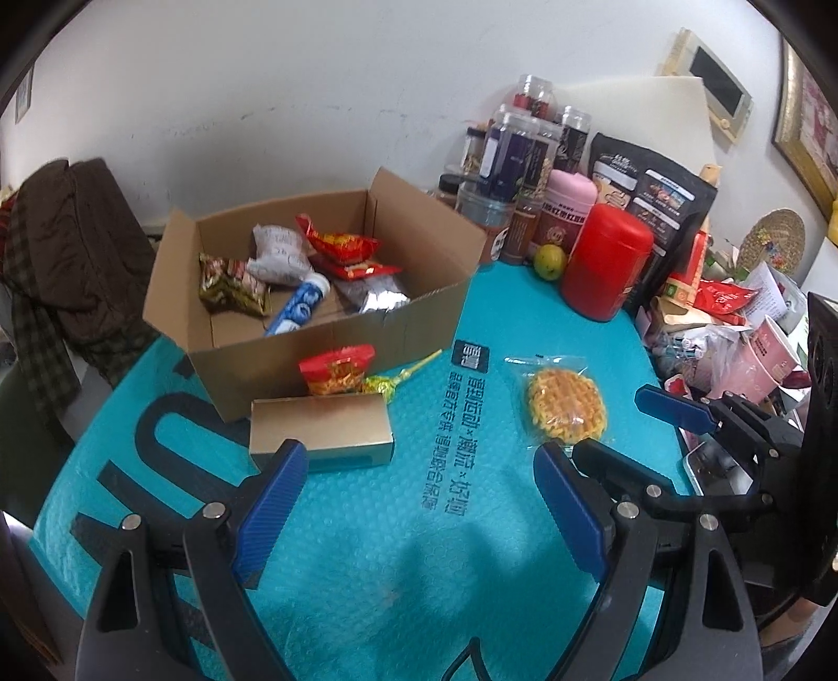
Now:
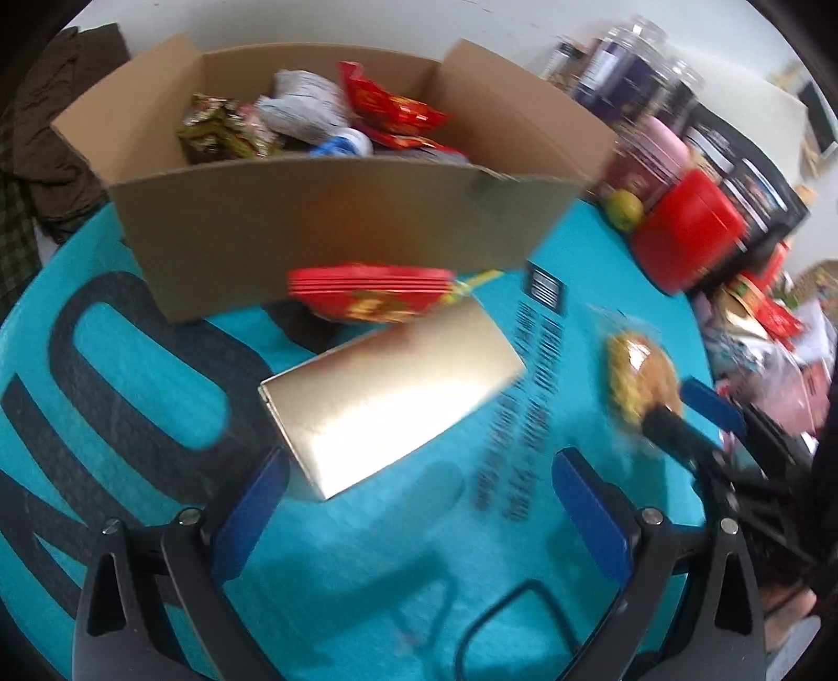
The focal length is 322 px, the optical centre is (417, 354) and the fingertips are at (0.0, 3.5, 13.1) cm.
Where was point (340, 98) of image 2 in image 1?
[301, 247]
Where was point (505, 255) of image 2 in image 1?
[434, 342]
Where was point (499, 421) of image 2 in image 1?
[436, 452]
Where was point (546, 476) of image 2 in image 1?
[477, 483]
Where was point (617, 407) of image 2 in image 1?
[535, 428]
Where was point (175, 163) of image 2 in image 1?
[206, 321]
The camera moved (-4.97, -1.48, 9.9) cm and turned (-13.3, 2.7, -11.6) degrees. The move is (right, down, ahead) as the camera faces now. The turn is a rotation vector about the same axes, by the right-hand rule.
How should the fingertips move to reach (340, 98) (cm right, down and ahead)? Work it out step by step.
Match in image 1: (301, 247)
Lens distortion: too large to triangulate
Depth ≈ 19.3 cm
Right of the camera ≈ -6.2 cm
Down from the camera ≈ -20.6 cm
From the fingertips = (right, down, depth) - fingertips = (-6.2, -20.6, 19.3) - (0.0, 3.5, 13.1) = (-6.2, -24.1, 6.2) cm
If I closed now, would that point be between the fingertips? no
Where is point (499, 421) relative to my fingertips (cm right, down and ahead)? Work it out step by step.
Match in image 1: (436, 452)
Lens distortion: small
Corrected for the turn = (436, 452) rotated by (13.3, -2.7, 11.6) degrees = (408, 375)
Shift in x = 408 - 499 = -91 px
Pixels from centre = 408 - 417 = -9 px
Depth = (focal length * move right - pixels from centre * move ahead) / shift = (322 * (-4.97) - (-9) * 9.9) / (-91) = (-1600.34 - (-89.1)) / (-91) = -1511.24 / (-91) = 16.6 cm
Right of the camera ≈ 4.4 cm
Down from the camera ≈ 3.6 cm
From the fingertips = (right, down, depth) - fingertips = (4.4, 3.6, 16.6) - (0.0, 3.5, 13.1) = (4.4, 0.1, 3.5) cm
If I closed now, would that point be between the fingertips? no
